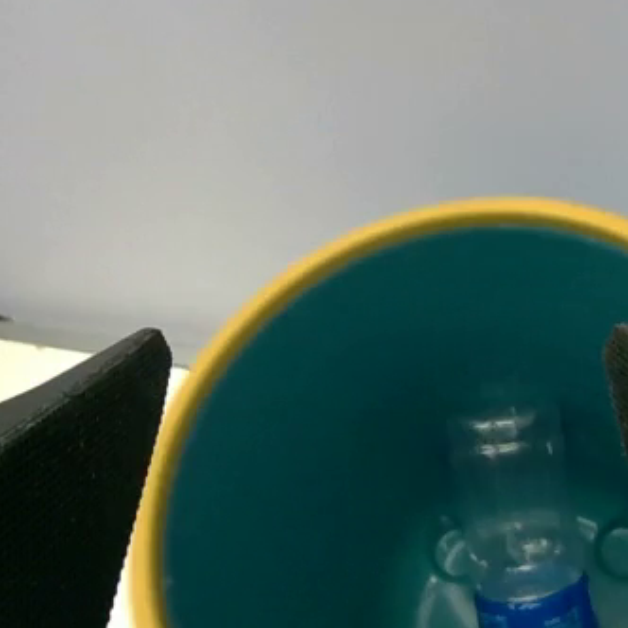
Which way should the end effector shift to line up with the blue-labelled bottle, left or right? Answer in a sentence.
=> Aligning the TCP with the blue-labelled bottle requires a shift to the right.
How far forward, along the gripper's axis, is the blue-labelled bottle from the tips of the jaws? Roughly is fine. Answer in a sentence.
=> The fingertips would draw level with the blue-labelled bottle after a forward move of 3 inches.
